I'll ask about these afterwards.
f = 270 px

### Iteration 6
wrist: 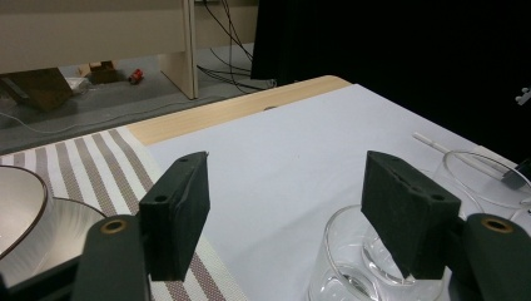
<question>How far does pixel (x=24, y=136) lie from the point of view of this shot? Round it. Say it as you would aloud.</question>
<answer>One hundred thirty-nine centimetres</answer>

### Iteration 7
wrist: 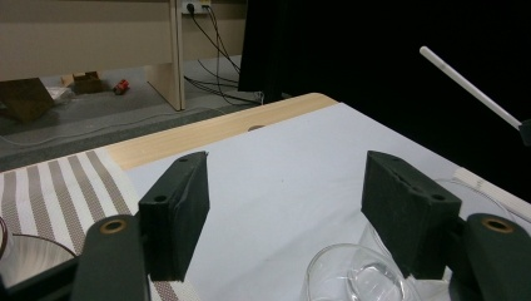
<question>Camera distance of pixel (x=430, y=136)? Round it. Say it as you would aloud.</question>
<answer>One hundred twelve centimetres</answer>

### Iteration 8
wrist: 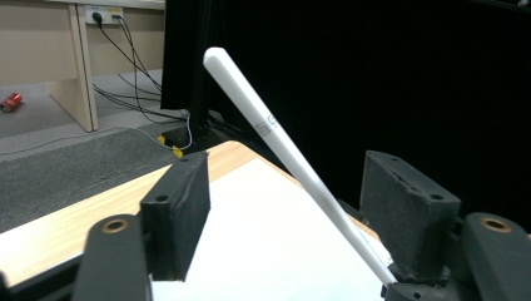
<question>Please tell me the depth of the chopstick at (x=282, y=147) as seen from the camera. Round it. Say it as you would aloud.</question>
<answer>Nine centimetres</answer>
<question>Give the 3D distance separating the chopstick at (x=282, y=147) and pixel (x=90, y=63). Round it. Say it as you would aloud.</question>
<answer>One hundred sixty-five centimetres</answer>

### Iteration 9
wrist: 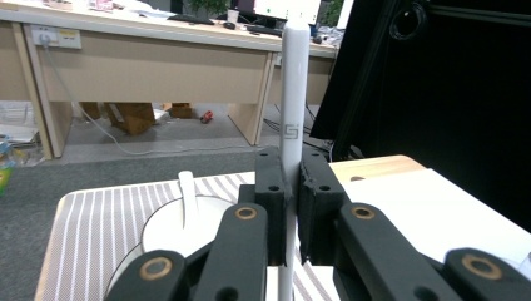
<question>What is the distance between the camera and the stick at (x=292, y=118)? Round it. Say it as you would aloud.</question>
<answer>Nine centimetres</answer>
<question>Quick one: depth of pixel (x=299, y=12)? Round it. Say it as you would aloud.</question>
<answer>Two hundred centimetres</answer>
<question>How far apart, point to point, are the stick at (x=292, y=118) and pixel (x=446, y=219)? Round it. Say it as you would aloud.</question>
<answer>Fifty-five centimetres</answer>
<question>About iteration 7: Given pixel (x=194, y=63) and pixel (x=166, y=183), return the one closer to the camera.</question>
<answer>Pixel (x=166, y=183)</answer>
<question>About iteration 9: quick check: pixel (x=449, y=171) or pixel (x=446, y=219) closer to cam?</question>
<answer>Pixel (x=446, y=219)</answer>
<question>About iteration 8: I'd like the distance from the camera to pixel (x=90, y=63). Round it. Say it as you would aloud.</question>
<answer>One hundred forty centimetres</answer>
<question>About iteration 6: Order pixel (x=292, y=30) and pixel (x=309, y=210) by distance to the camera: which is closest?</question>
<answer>Pixel (x=309, y=210)</answer>
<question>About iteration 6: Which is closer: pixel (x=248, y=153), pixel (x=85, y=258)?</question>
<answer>Pixel (x=85, y=258)</answer>
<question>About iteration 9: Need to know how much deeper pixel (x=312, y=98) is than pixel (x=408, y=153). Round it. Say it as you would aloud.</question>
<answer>Fifty-three centimetres</answer>
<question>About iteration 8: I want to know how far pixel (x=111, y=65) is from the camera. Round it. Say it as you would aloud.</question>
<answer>One hundred forty-seven centimetres</answer>
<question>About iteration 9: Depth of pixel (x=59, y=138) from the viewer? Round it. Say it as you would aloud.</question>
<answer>One hundred fifty centimetres</answer>
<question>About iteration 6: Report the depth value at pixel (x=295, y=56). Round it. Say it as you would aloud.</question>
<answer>One hundred fifty-nine centimetres</answer>
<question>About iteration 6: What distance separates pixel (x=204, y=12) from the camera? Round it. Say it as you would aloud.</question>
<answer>One hundred fifty-five centimetres</answer>
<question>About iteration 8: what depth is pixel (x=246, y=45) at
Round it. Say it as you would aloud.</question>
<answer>One hundred thirty-one centimetres</answer>
